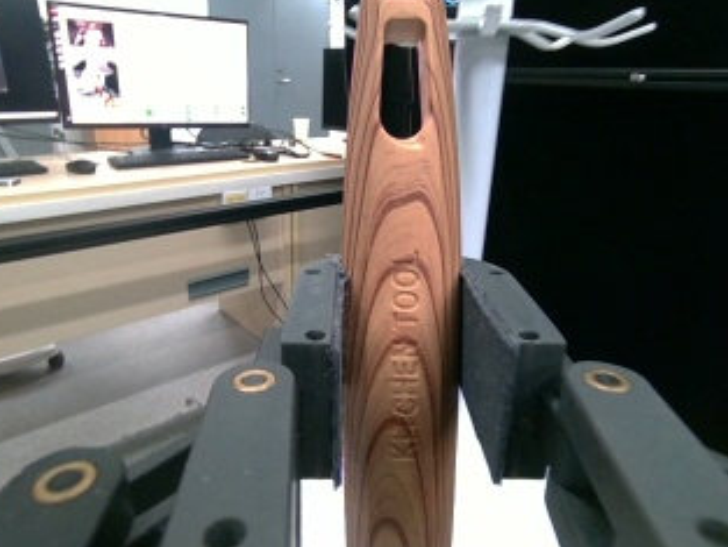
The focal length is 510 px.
Camera distance of the surface at <126, 424>?

144.4 centimeters

Is the surface at <424, 292> at a shallower depth than the surface at <596, 331>?

yep

Give the depth of the surface at <566, 194> relative to the camera.

117.3 centimeters

Depth to the surface at <601, 131>, please.

108.3 centimeters

From this vantage point, how far off is the surface at <47, 24>?

132.6 centimeters

Find the distance between the surface at <243, 471> and the camera.

5.3 centimeters

What distance separates the surface at <126, 424> from the surface at <596, 331>?

130.1 centimeters

Distance, the surface at <47, 24> to the surface at <601, 131>?

143.8 centimeters

